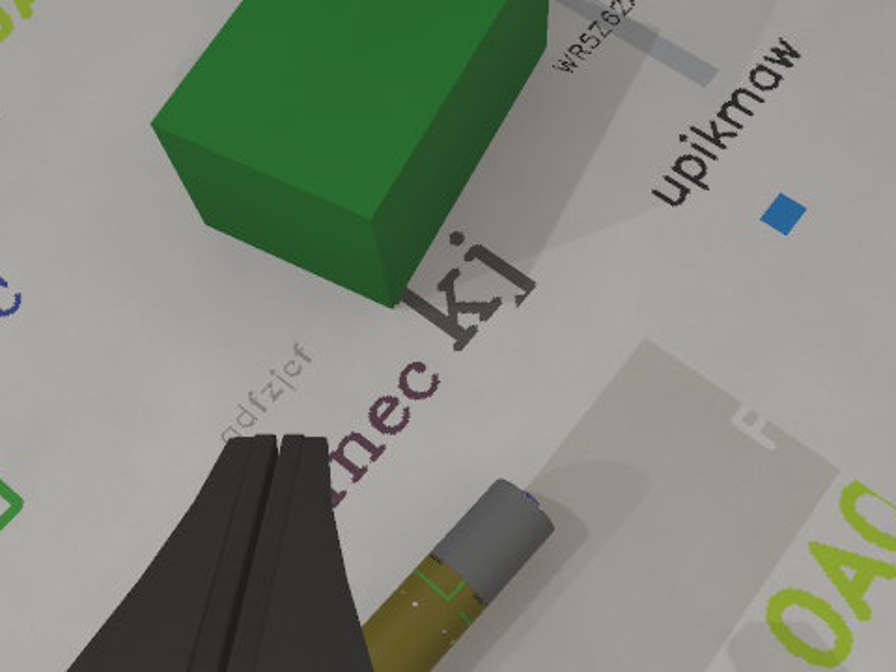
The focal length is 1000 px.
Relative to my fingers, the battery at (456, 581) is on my right.
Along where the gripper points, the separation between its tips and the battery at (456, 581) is 47 millimeters.
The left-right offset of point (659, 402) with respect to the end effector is 59 millimeters right.
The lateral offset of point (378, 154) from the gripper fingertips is 3 millimeters right.
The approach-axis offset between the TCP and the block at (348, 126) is 99 millimeters.
